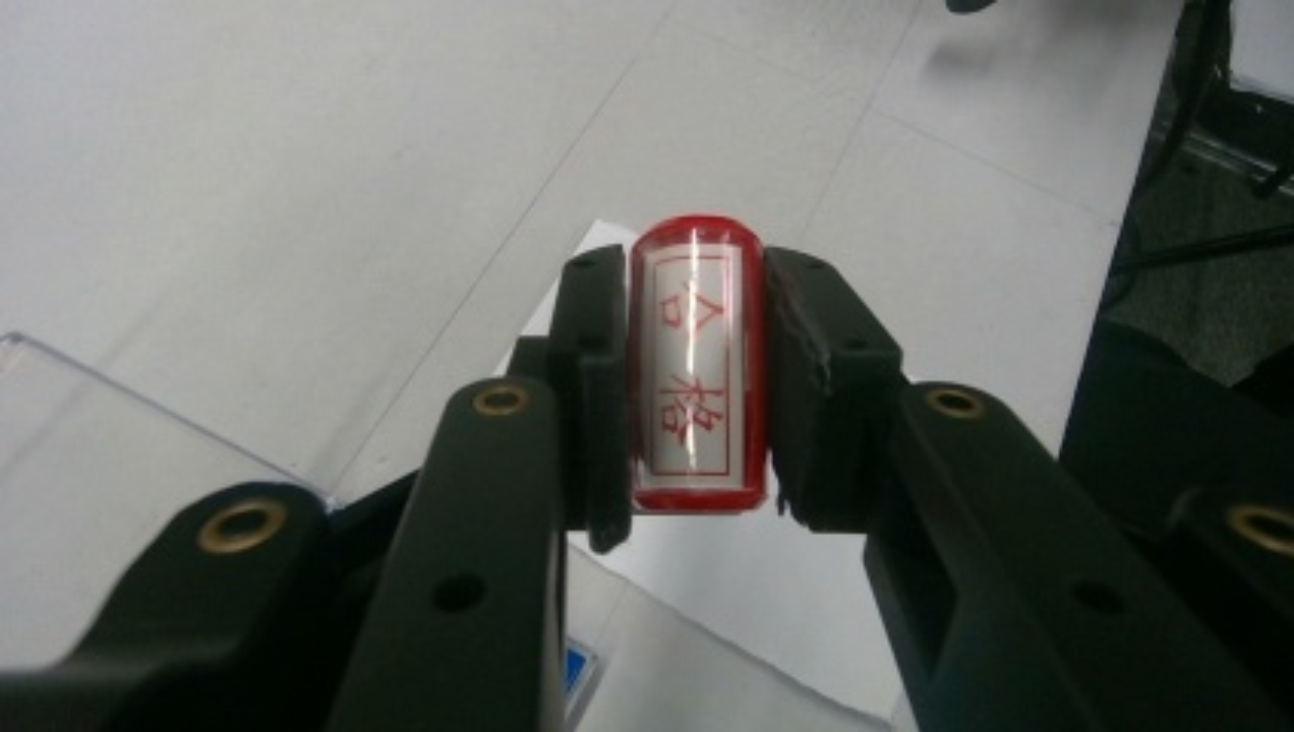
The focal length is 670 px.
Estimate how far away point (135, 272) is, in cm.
22.1
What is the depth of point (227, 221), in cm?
23.0
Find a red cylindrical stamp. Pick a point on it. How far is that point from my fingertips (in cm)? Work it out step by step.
Where the fingertips would meet: at (676, 337), depth ~ 10.8 cm
Red cylindrical stamp: at (697, 254), depth ~ 10.6 cm
Forward = object depth - fingertip depth = 10.6 - 10.8 = -0.2 cm
Right of the fingertips ~ 0.3 cm
Down from the fingertips ~ -1.3 cm
Straight-line distance = sqrt(forward**2 + right**2 + down**2) = sqrt((-0.2)**2 + 0.3**2 + (-1.3)**2) = 1.3 cm
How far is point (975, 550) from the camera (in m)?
0.06
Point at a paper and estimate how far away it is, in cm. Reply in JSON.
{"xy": [767, 581], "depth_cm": 19.7}
